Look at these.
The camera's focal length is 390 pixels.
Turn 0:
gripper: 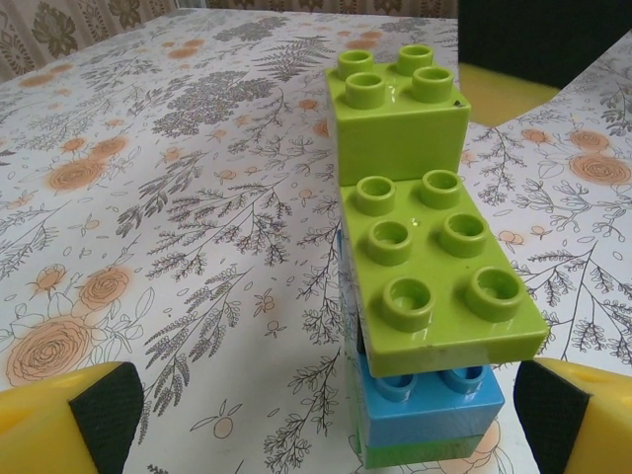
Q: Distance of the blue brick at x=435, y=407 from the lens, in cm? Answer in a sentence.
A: Relative to the camera, the blue brick at x=435, y=407 sits at a depth of 8 centimeters.
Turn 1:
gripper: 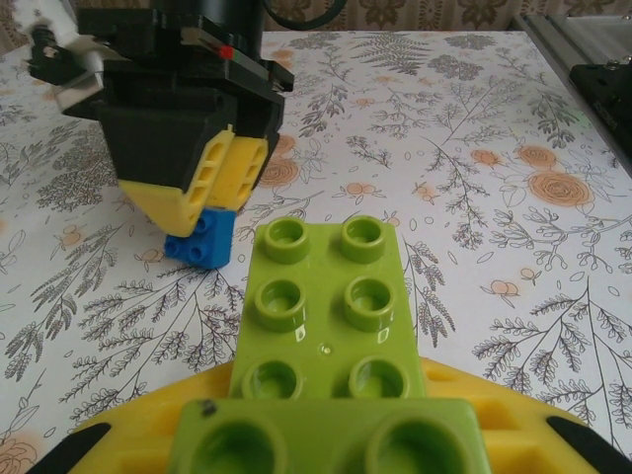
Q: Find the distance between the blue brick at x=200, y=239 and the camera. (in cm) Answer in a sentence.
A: Along the camera's viewing axis, the blue brick at x=200, y=239 is 21 centimeters out.
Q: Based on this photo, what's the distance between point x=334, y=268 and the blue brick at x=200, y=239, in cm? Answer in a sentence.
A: The vector from point x=334, y=268 to the blue brick at x=200, y=239 has a length of 15 centimeters.
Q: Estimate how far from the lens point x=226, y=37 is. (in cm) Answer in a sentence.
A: In camera coordinates, point x=226, y=37 has a depth of 17 centimeters.
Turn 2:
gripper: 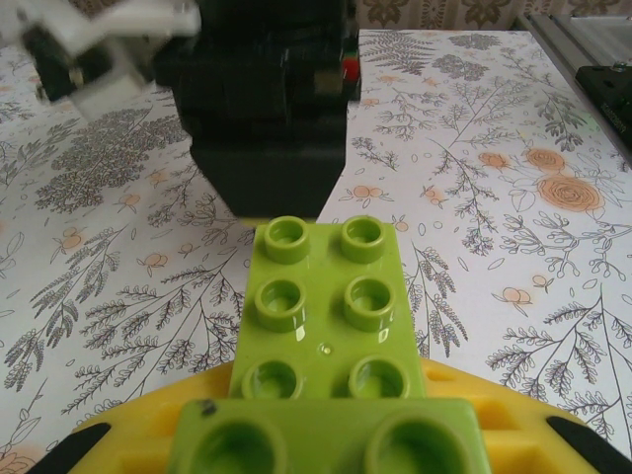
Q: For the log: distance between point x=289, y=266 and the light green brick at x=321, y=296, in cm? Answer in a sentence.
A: The distance separating point x=289, y=266 and the light green brick at x=321, y=296 is roughly 1 centimeter.
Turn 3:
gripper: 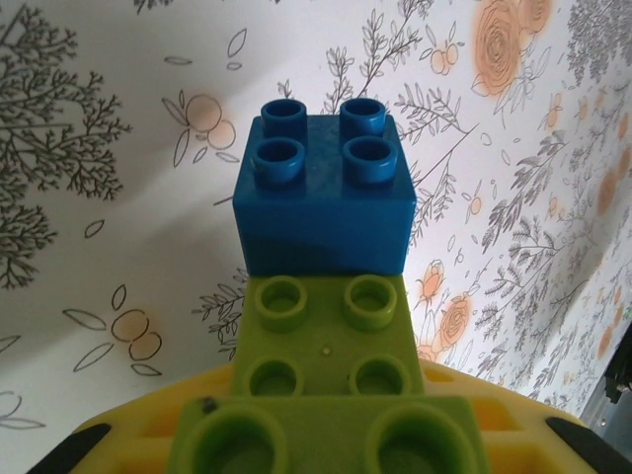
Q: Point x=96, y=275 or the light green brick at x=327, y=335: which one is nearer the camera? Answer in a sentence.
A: Between the light green brick at x=327, y=335 and point x=96, y=275, the nearer to the camera turns out to be the light green brick at x=327, y=335.
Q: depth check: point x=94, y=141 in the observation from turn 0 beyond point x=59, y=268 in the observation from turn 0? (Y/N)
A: Y
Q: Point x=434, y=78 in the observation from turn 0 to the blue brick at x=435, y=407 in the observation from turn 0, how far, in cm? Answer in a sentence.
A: In the real scene, point x=434, y=78 in the observation from turn 0 and the blue brick at x=435, y=407 in the observation from turn 0 are separated by 8 centimeters, point to point.
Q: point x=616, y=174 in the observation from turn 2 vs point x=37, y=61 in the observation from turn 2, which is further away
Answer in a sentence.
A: Comparing point x=616, y=174 in the observation from turn 2 with point x=37, y=61 in the observation from turn 2, the object at greater depth is point x=616, y=174 in the observation from turn 2.
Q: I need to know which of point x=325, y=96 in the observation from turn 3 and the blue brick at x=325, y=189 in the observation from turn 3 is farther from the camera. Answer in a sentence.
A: Between point x=325, y=96 in the observation from turn 3 and the blue brick at x=325, y=189 in the observation from turn 3, the more distant from the lens is point x=325, y=96 in the observation from turn 3.
